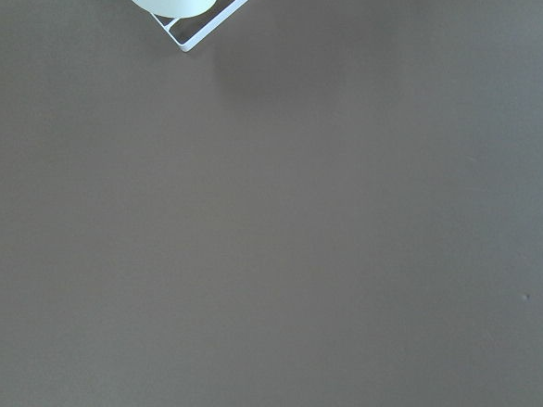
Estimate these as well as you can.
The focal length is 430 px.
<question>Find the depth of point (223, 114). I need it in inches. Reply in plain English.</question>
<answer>I'd estimate 16.4 inches.</answer>
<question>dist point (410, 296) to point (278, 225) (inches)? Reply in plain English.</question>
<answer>roughly 5.5 inches</answer>
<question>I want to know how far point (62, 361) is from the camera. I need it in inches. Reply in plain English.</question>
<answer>That's 16.1 inches.</answer>
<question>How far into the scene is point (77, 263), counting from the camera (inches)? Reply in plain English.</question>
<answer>The depth is 16.3 inches.</answer>
